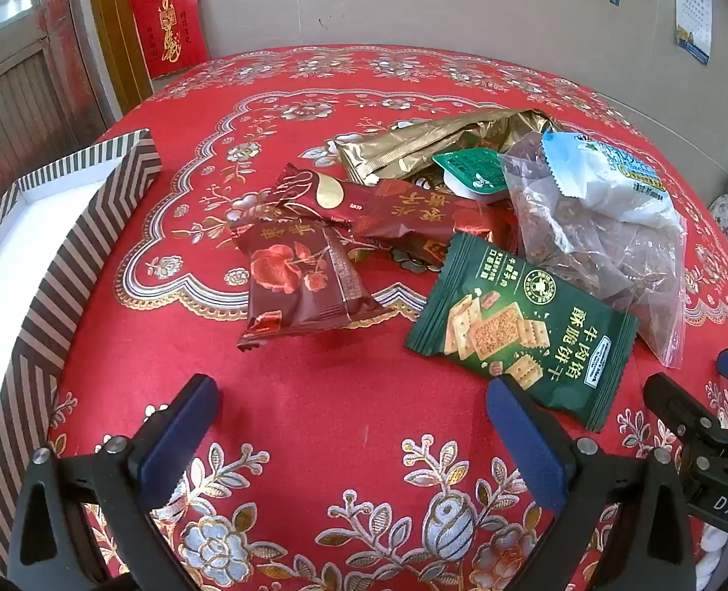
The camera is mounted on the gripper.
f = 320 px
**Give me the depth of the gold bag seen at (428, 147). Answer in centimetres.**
Roughly 17.9 centimetres

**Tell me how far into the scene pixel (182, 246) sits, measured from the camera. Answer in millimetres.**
Roughly 153 millimetres

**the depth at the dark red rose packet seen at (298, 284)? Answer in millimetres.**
Roughly 106 millimetres

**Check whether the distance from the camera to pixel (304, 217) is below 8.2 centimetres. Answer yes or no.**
No

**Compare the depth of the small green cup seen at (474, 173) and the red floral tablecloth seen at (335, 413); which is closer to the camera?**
The red floral tablecloth

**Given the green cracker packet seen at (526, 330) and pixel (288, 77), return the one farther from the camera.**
Pixel (288, 77)

